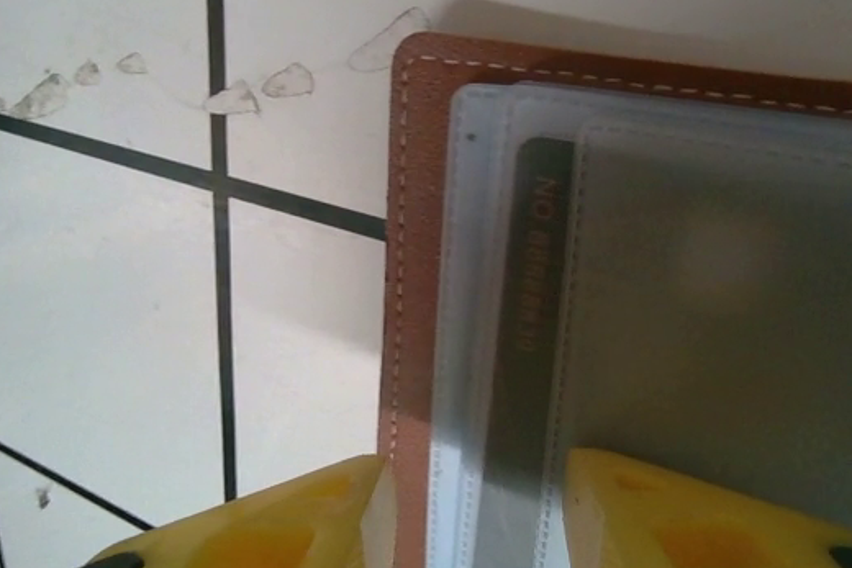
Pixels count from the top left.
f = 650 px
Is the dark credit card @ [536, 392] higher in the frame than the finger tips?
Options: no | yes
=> yes
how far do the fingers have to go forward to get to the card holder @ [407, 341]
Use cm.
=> 1.8 centimeters
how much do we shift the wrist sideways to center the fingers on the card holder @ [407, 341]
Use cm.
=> 1.2 centimeters to the left
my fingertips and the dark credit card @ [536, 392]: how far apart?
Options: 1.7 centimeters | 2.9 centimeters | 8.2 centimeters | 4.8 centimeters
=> 1.7 centimeters
